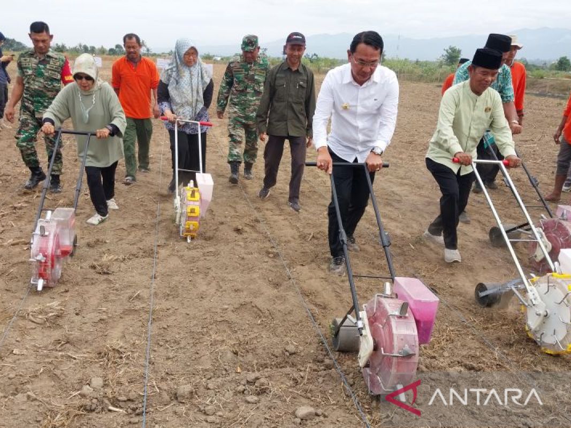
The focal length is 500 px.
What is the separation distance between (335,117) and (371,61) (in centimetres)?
78

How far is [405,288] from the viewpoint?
3030 mm

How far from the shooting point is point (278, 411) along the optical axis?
2.96m

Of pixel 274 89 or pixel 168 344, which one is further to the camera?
pixel 274 89

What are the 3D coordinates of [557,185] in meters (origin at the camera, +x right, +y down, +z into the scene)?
(3.86, -0.41, 7.07)

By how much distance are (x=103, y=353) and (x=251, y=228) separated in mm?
2700

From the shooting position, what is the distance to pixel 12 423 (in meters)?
2.73

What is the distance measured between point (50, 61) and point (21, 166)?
2.44m

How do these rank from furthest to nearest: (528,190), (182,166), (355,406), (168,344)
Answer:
(528,190)
(182,166)
(168,344)
(355,406)

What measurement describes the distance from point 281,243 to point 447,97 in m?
2.24

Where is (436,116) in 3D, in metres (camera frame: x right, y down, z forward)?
(4.58, -2.94, 15.06)

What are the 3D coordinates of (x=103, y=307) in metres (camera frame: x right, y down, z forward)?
(-1.45, 0.75, 3.96)

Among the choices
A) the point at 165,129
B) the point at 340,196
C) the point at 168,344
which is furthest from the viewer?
the point at 165,129

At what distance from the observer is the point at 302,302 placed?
4216mm

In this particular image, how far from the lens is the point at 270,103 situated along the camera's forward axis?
642 centimetres

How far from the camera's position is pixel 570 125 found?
7.03 metres

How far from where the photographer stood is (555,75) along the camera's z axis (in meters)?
34.6

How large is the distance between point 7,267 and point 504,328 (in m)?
4.32

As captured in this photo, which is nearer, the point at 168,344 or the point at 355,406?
the point at 355,406

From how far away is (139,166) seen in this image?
772 cm

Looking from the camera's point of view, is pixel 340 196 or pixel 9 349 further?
pixel 340 196

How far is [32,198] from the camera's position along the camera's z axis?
6336 millimetres

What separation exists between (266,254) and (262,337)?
60.9 inches
